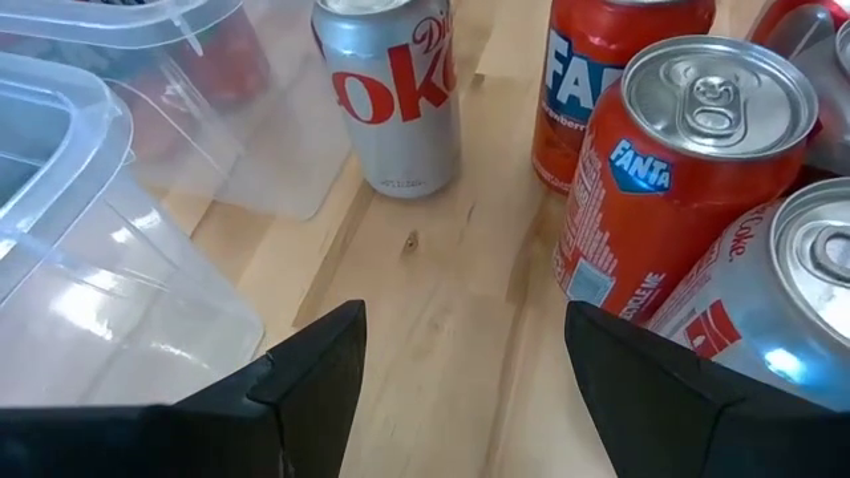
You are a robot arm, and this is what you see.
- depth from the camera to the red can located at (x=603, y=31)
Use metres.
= 0.168
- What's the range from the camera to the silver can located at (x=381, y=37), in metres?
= 0.176
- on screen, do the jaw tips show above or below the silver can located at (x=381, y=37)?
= below
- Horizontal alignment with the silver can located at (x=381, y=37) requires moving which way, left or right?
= left
